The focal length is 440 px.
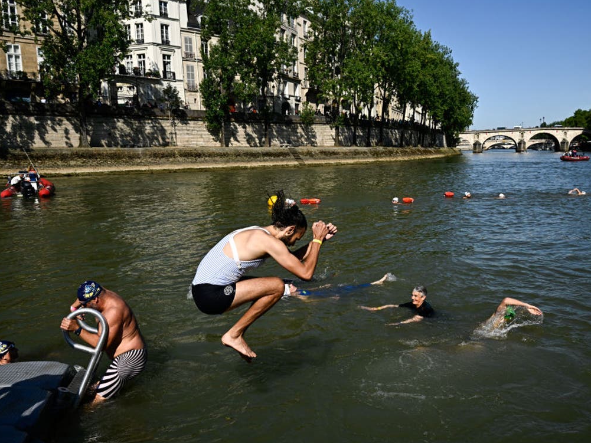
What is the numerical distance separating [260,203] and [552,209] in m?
15.2

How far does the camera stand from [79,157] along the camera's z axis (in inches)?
1667

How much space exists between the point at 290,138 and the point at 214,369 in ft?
206

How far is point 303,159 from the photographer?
58.4 metres

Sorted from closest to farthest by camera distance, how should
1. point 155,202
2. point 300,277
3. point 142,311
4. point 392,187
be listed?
point 300,277 → point 142,311 → point 155,202 → point 392,187

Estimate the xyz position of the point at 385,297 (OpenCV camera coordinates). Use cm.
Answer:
(204, 171, 1003)

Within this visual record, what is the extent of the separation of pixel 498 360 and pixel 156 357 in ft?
18.0

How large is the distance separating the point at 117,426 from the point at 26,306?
5.27 m

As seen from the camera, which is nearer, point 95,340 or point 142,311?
point 95,340

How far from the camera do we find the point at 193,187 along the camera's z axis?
107 feet

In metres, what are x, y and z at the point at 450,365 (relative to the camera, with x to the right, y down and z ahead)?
(2.40, 2.24, 6.90)

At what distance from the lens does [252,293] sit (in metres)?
5.59

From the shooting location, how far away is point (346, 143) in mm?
76665

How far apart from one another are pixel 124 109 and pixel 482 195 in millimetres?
39845

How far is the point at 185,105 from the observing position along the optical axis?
196 ft

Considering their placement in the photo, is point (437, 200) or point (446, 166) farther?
point (446, 166)

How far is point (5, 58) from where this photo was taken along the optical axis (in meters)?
48.1

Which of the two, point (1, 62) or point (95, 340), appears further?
point (1, 62)

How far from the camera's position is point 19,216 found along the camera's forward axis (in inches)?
805

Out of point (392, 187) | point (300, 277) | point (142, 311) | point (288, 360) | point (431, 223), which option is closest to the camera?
point (300, 277)

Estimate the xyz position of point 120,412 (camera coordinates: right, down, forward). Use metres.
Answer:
(-2.29, 2.50, 5.67)

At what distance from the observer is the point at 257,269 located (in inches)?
465

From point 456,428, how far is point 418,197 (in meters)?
23.1
